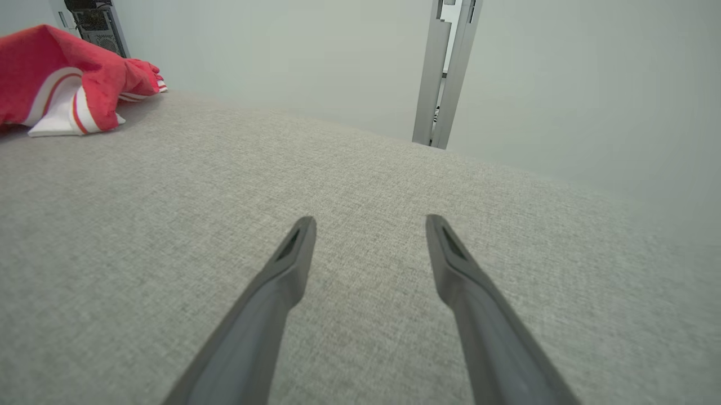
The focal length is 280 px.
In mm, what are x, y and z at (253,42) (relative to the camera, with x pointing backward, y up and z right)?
(-663, 387, -259)

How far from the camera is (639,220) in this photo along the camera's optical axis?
18.0 centimetres

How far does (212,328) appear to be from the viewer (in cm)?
9.9

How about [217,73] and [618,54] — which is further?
[217,73]

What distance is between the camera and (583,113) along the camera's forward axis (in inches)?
17.59

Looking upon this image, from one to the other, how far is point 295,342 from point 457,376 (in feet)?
0.182

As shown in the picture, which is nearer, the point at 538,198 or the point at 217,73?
the point at 538,198

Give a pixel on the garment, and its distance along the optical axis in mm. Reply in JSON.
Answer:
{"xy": [68, 84], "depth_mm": 248}

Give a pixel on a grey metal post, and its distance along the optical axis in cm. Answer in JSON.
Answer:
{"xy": [455, 75], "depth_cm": 50.8}

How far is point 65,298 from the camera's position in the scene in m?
0.105

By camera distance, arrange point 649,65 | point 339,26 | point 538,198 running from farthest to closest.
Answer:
point 339,26 > point 649,65 > point 538,198

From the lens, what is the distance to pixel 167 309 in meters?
0.104

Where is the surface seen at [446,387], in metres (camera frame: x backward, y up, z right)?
(-0.088, -0.060, 0.028)

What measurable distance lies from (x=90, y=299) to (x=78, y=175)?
0.408 feet

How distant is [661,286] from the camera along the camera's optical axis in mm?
129

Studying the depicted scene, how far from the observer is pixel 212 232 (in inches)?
5.47

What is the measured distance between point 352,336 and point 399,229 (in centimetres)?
6.5

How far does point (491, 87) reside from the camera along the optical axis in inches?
19.30

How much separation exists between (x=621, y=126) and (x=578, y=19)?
18.1 cm
